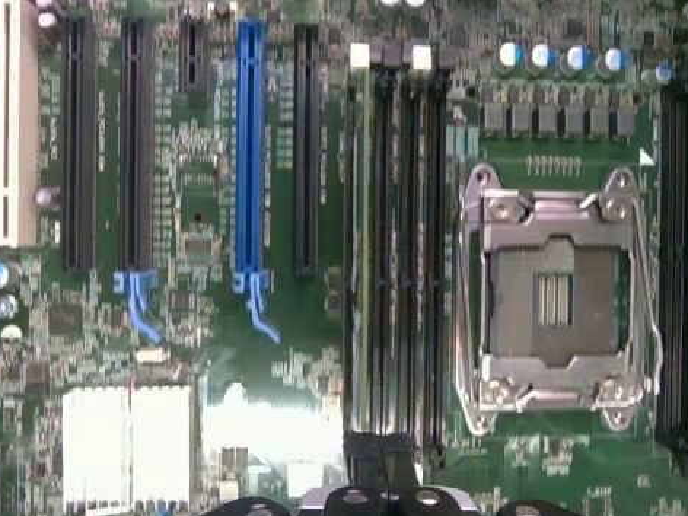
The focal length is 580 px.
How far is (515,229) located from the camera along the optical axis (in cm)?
21.4

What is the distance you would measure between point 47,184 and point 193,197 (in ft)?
0.17

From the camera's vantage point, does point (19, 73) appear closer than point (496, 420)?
Yes

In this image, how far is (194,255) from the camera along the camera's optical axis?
0.703 feet

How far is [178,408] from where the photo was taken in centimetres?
20.9

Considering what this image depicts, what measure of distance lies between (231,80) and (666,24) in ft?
0.57

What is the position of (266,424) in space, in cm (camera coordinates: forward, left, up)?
(21.8, 2.9, -6.3)

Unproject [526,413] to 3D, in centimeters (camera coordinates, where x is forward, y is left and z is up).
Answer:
(22.4, -7.1, -6.0)

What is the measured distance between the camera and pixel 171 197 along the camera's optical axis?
8.38 inches

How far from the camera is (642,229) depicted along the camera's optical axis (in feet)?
0.73

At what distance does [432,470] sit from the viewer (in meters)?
0.22

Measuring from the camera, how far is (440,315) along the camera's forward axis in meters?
0.22

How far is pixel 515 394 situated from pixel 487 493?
0.04m

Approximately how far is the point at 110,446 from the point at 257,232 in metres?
0.09

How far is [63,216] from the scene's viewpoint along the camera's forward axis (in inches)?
8.11

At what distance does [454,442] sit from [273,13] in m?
0.18

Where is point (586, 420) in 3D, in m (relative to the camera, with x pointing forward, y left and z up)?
(0.226, -0.096, -0.064)

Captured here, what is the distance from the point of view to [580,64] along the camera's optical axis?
212 mm

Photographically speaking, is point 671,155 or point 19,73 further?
point 671,155

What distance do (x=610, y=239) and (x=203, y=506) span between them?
184 millimetres
